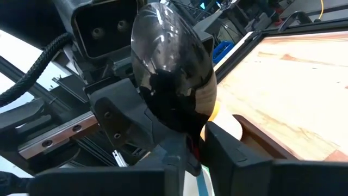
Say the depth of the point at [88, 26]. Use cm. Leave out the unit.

12.3

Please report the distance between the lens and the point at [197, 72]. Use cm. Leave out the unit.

8.3

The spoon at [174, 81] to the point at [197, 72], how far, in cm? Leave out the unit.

1.2

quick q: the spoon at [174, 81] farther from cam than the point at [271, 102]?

No

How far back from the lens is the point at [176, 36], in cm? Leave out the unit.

8.0

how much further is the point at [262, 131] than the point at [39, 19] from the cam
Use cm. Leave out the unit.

19.9

